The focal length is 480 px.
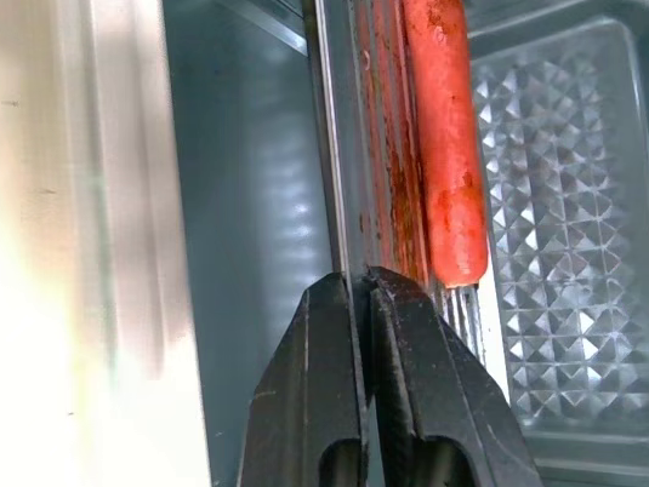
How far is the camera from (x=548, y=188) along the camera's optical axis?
0.906ft

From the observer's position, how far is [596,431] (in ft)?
0.83

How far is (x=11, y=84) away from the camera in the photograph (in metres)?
0.14

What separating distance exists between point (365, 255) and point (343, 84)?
0.115 feet

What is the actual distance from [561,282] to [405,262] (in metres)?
0.19

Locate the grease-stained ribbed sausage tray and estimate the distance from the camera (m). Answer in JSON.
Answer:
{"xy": [382, 135], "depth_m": 0.115}

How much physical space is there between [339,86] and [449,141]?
0.05m

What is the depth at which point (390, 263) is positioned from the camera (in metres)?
0.11

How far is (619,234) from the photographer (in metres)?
0.25

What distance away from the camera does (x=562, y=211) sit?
271mm

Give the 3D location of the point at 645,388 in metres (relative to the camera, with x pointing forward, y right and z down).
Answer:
(0.240, 0.163, 0.073)

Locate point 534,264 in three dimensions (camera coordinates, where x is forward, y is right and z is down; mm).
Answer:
(277, 121, 12)

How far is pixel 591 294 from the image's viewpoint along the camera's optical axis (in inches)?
10.22

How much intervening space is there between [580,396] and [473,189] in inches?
7.41

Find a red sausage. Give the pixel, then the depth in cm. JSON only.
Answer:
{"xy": [447, 135], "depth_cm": 13.2}

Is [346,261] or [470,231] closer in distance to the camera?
[346,261]

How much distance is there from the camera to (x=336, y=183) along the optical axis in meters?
0.09

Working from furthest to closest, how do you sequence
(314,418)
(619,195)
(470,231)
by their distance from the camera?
(619,195), (470,231), (314,418)

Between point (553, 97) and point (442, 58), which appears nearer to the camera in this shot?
point (442, 58)
